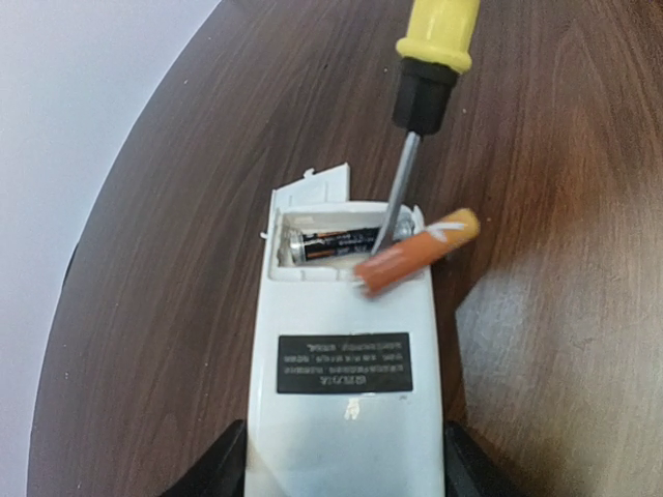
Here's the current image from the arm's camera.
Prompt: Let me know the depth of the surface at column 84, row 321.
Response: 32.0 cm

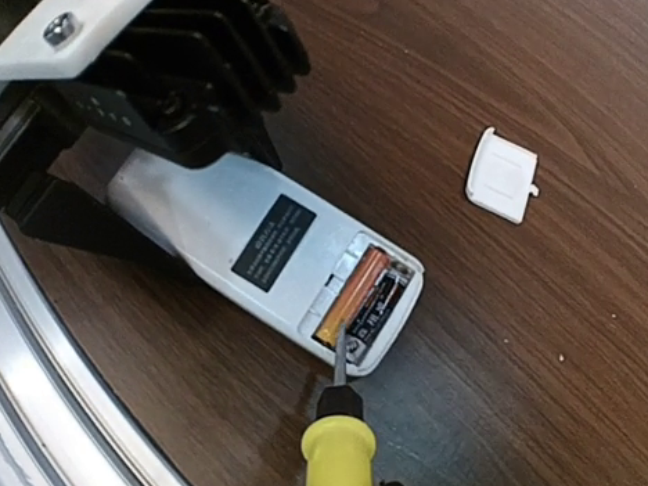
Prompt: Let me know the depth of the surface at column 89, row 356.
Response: 18.6 cm

